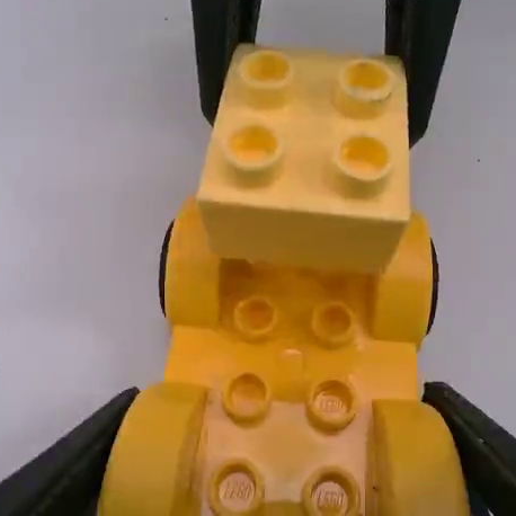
how wide the block at x=303, y=188 is? ~32 millimeters
Range to the block at x=303, y=188? ~67 millimeters
